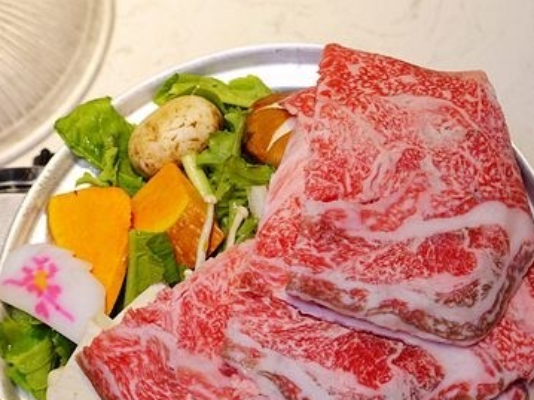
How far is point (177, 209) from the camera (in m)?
0.475
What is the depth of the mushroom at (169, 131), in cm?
48.8
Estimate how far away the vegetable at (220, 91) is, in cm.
50.0
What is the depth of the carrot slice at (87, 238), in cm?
47.9
